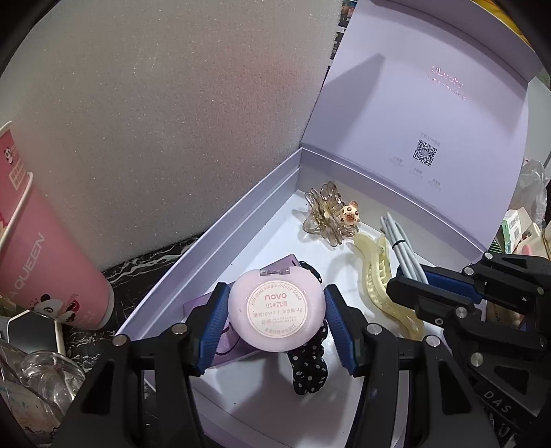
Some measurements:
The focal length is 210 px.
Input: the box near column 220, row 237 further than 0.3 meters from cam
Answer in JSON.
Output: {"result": false}
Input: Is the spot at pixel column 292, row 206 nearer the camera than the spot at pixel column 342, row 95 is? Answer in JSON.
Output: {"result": false}
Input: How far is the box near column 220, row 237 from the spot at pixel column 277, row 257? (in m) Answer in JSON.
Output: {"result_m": 0.058}
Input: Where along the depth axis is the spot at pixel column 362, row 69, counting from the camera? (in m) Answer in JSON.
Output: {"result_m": 0.142}
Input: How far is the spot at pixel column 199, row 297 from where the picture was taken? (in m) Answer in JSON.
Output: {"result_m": 0.150}
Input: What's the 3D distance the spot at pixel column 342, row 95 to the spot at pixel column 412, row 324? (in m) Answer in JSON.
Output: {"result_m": 0.212}
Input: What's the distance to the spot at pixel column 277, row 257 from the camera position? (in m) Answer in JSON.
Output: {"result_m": 0.185}
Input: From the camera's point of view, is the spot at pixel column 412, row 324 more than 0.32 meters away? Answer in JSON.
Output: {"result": false}
